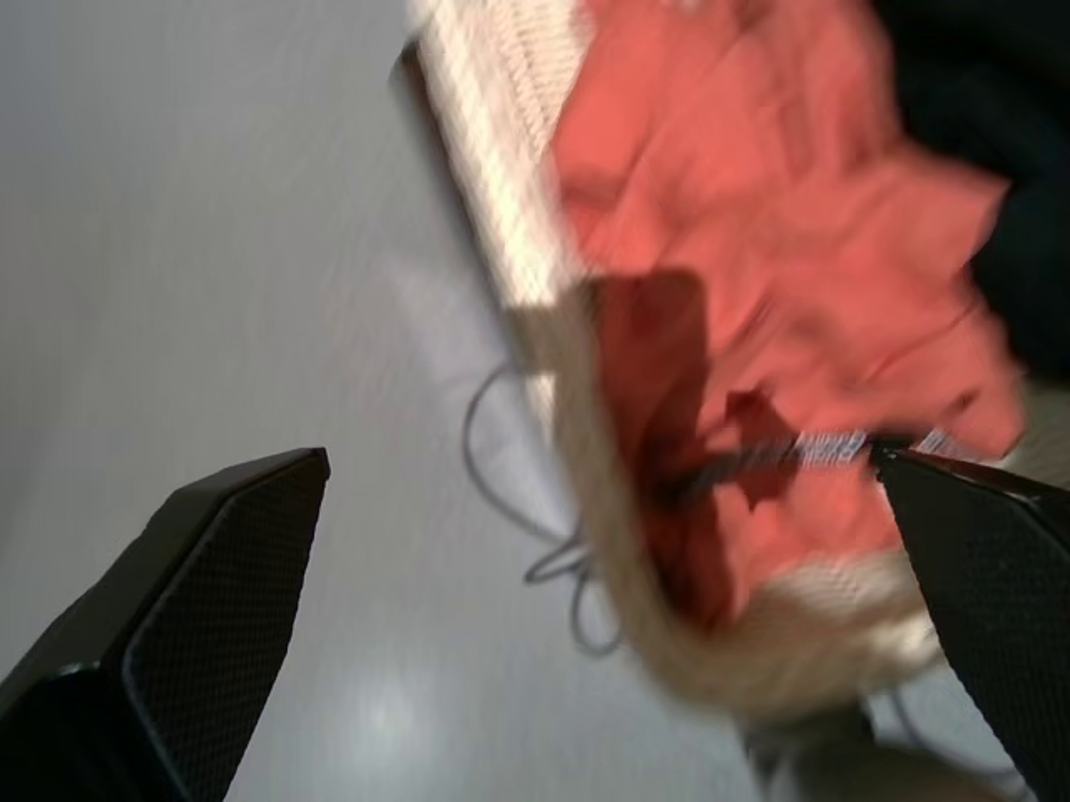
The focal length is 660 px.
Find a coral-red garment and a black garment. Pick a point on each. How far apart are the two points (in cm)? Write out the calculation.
Coral-red garment: at (778, 246), depth ≈ 23.8 cm
Black garment: at (982, 65), depth ≈ 22.7 cm
Difference in the image plane ≈ 9.1 cm
Depth difference = 23.8 - 22.7 = 1.1 cm
Total distance = √(difference in the image plane² + depth difference²) = √(9.1² + 1.1²) = 9.2 cm
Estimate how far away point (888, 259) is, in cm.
23.2
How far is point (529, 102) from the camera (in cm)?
24.7
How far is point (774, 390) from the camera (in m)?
0.23
